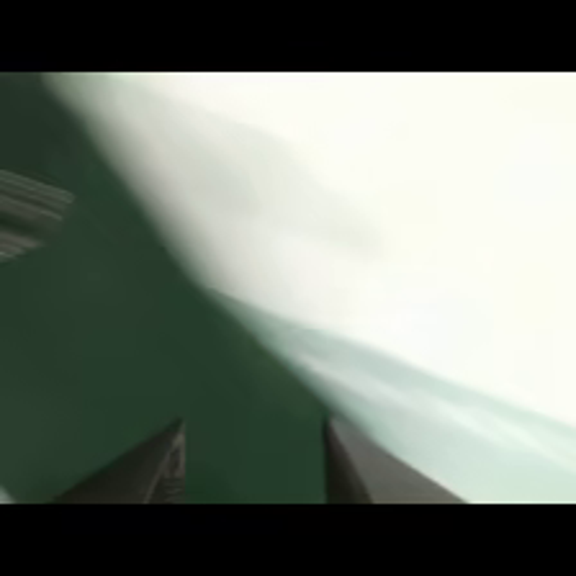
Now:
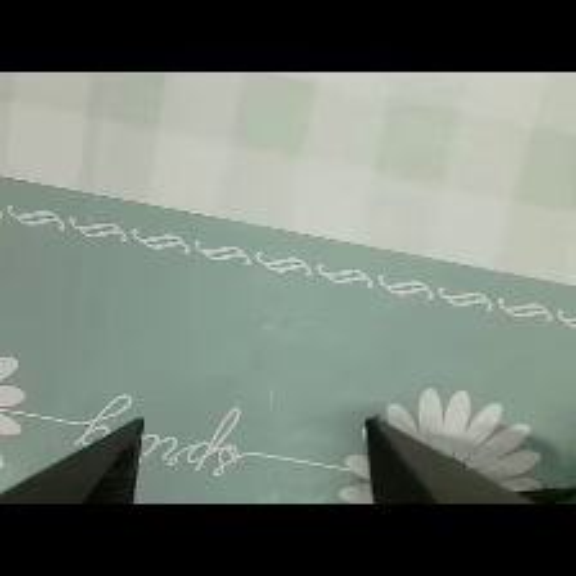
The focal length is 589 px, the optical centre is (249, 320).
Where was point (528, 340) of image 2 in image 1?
out of view
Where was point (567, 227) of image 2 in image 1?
out of view
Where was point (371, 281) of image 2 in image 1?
out of view
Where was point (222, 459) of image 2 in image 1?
out of view
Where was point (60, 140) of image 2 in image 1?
[256, 251]
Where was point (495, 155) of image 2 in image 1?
out of view
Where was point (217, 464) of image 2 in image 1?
out of view
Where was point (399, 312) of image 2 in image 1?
out of view
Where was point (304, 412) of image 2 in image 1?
out of view
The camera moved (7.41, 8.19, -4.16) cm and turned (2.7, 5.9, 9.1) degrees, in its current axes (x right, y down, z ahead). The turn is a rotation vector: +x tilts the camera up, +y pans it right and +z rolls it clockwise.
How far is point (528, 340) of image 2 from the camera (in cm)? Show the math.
Match in image 1: out of view, so can't triangulate
Depth by eye ≈ 34.5 cm
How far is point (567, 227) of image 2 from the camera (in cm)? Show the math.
Match in image 1: out of view, so can't triangulate
Depth by eye ≈ 33.1 cm
